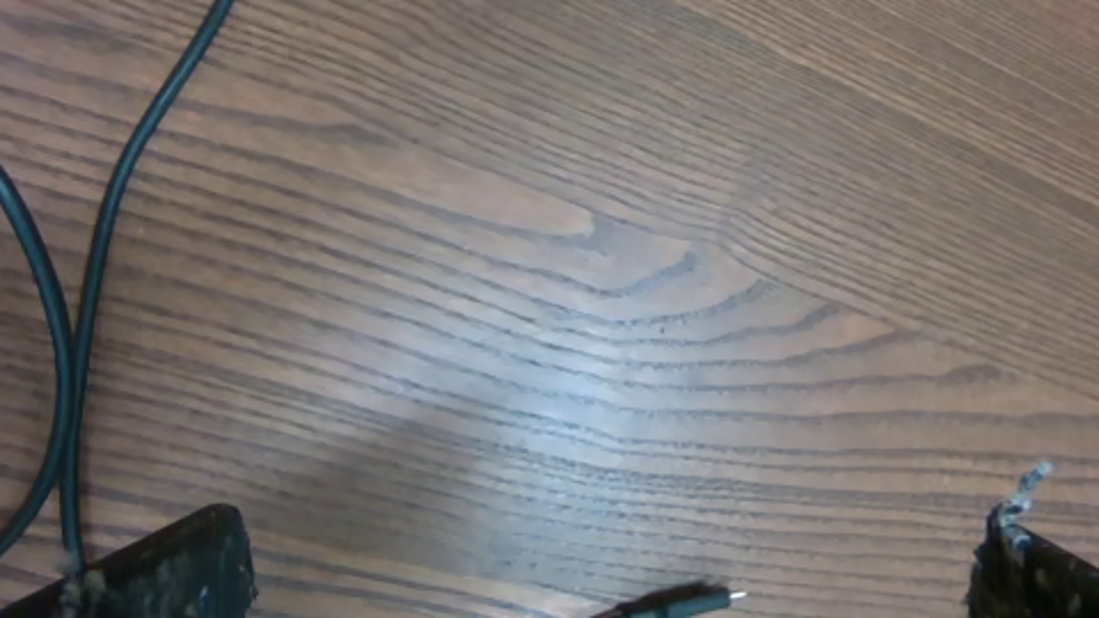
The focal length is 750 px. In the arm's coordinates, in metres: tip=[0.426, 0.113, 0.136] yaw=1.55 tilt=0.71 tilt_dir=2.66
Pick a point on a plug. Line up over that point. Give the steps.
Plug: at (692, 603)
Going straight down, the gripper lands at: (451, 471)
Offset right in the picture ≈ 0.080 m
Offset up in the picture ≈ -0.043 m
Picture right, in the arm's axes = (cos(yaw), sin(yaw)) = (cos(1.55), sin(1.55)) = (0.021, 1.000)
Picture up, in the arm's axes = (-sin(yaw), cos(yaw)) = (-1.000, 0.021)
Move = offset right × picture right + offset up × picture up = 0.080 × (0.021, 1.000) + (-0.043) × (-1.000, 0.021) = (0.045, 0.079) m
New position = tip + move = (0.426, 0.113) + (0.045, 0.079) = (0.471, 0.192) m
Length of the move = √(0.045² + 0.079²) = 0.091 m
Lined up before the move (within 0.02 m)? 0.091 ≥ 0.02, so no
